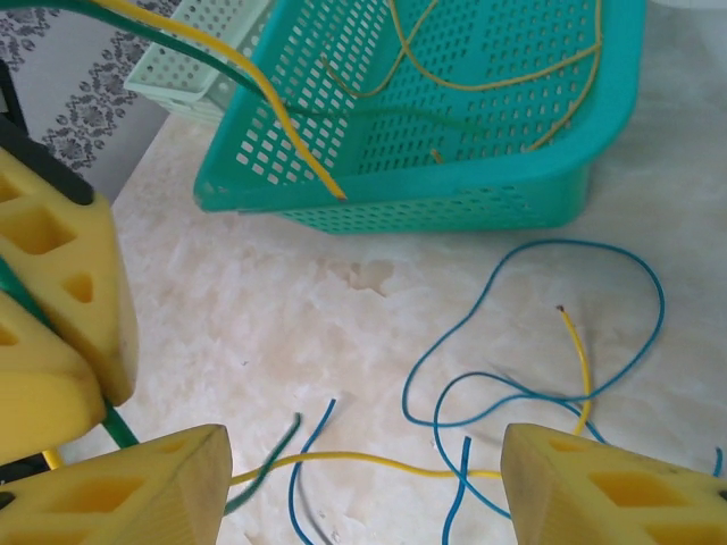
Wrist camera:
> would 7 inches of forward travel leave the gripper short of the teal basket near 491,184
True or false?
false
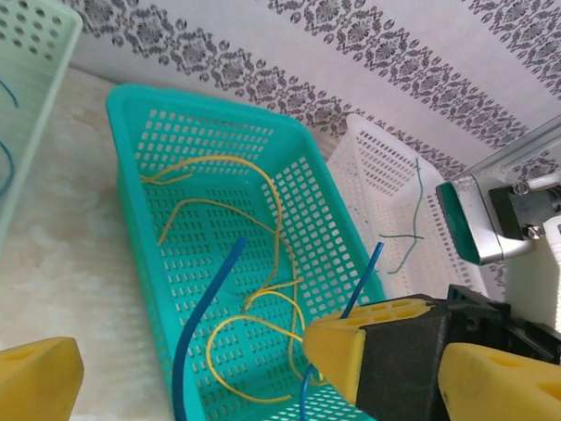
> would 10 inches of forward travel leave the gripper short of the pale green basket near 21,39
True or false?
true
